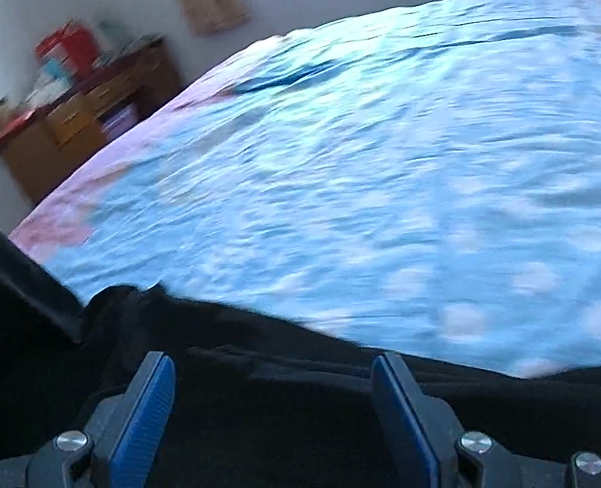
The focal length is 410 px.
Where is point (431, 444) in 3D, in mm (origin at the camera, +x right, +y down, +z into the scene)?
(28, 42, 77)

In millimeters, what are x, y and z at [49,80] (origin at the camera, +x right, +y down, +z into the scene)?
(-1462, -982, 1961)

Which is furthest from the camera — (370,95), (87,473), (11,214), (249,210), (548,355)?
(11,214)

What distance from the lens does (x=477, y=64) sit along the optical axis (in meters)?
0.559

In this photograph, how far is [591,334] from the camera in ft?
0.599

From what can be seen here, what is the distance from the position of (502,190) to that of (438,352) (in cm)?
16.6

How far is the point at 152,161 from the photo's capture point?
0.676 metres

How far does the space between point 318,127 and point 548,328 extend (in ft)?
1.418

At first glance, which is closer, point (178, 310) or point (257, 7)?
point (178, 310)

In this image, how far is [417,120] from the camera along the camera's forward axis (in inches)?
18.52

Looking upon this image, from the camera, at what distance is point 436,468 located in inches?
2.76

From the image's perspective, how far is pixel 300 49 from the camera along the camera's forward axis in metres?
1.066

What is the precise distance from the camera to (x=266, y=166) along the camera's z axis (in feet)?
1.706

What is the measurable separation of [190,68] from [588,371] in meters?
2.848

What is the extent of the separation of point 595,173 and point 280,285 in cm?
29.0

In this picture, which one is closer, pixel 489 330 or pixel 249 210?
pixel 489 330

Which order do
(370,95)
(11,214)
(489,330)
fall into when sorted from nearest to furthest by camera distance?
1. (489,330)
2. (370,95)
3. (11,214)

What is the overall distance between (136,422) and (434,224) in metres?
0.278

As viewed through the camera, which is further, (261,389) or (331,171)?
(331,171)

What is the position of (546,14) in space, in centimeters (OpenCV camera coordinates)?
(57.6, -52.6, 71.3)

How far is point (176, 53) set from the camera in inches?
98.58

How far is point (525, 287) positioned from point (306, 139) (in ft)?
1.234

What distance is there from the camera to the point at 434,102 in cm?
49.1
